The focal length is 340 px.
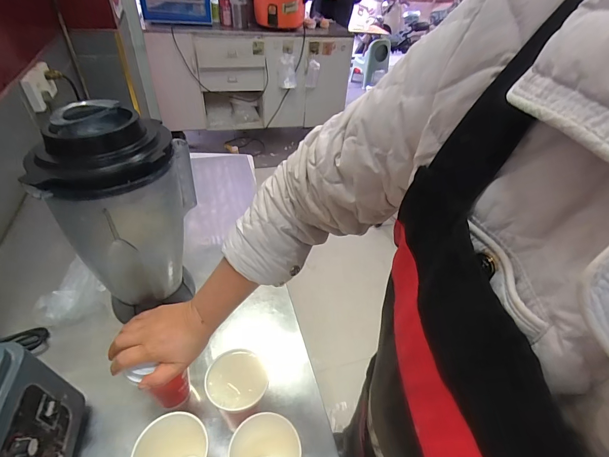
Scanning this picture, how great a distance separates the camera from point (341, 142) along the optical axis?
28.8cm

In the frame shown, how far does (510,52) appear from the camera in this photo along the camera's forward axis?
0.16m

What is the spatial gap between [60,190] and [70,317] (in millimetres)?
330

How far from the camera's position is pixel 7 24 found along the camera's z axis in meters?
1.31

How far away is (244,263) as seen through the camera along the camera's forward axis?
407 millimetres

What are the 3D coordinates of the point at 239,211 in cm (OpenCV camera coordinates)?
(-20.3, -5.3, 104.6)

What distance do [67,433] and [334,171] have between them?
50.3 cm

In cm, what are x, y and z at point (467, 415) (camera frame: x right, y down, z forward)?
(8.4, 9.6, 17.3)

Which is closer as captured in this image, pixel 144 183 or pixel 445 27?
pixel 445 27

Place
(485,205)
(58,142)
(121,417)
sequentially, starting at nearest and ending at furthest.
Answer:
(485,205), (58,142), (121,417)

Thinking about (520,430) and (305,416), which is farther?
(305,416)

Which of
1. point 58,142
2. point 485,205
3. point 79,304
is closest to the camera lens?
point 485,205

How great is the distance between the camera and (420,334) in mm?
200

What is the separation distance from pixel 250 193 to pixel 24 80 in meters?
0.74

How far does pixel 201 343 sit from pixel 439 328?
349 millimetres

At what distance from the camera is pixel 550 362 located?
0.14 meters

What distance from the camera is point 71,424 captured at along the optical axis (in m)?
0.46

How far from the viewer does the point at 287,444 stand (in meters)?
0.50

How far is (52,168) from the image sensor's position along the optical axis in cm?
40.4

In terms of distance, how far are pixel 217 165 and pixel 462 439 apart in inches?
41.41

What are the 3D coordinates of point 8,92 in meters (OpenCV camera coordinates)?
(-0.852, -0.390, 0.966)

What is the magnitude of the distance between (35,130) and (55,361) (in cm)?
81.6

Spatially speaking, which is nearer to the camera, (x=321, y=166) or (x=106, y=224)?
(x=321, y=166)
